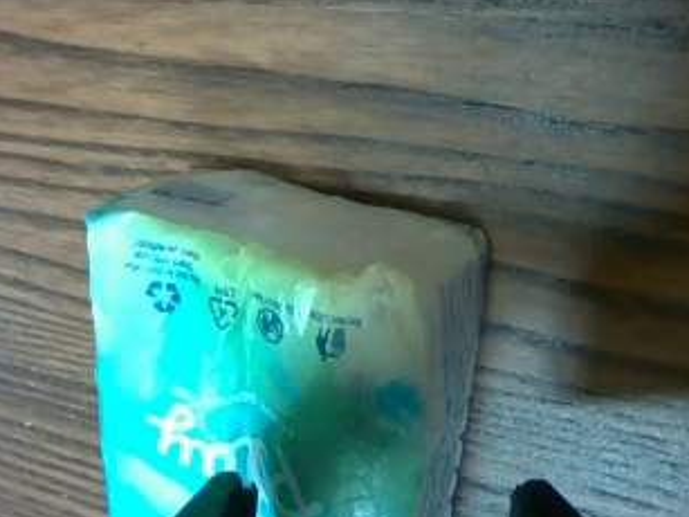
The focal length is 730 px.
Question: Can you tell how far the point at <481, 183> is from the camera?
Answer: 10.2cm

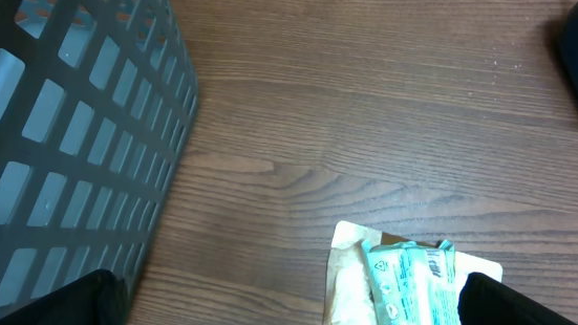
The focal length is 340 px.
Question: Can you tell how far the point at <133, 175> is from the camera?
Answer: 25.9cm

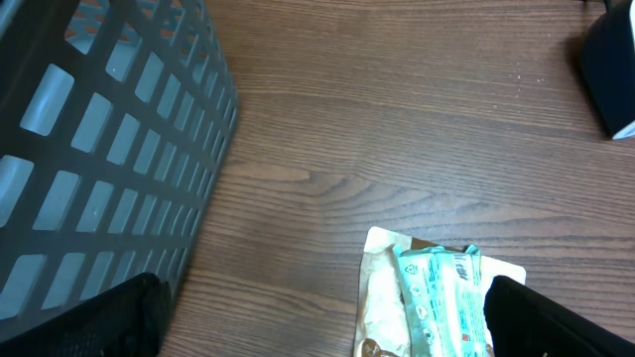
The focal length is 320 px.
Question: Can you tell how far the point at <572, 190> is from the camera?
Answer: 32.6cm

